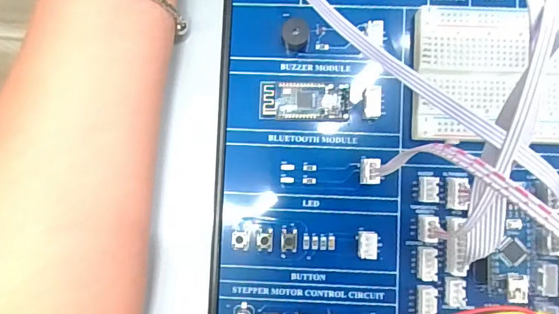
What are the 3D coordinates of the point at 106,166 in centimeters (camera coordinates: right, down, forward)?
(-7.0, 0.4, 18.2)

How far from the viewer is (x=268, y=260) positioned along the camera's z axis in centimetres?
19.1

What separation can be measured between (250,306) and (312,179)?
6.0cm

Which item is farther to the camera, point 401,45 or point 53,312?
point 401,45

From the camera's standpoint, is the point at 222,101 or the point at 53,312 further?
the point at 222,101

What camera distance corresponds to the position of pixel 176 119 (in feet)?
0.77

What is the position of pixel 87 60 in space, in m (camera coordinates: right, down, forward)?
(-0.077, -0.039, 0.180)

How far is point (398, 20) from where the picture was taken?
0.19 m

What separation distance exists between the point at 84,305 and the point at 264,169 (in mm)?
89

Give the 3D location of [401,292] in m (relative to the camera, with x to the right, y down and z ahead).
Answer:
(0.051, 0.057, 0.189)

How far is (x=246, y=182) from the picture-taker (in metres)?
0.19

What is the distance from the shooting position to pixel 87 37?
7.10 inches

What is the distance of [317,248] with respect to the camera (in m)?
0.19

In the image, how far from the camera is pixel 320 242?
191 millimetres

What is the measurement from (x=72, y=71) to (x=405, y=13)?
0.14 m

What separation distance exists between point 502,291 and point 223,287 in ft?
0.36

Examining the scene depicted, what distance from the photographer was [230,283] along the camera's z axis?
191mm

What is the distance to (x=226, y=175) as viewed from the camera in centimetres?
19.3

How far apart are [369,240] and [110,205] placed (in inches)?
4.22
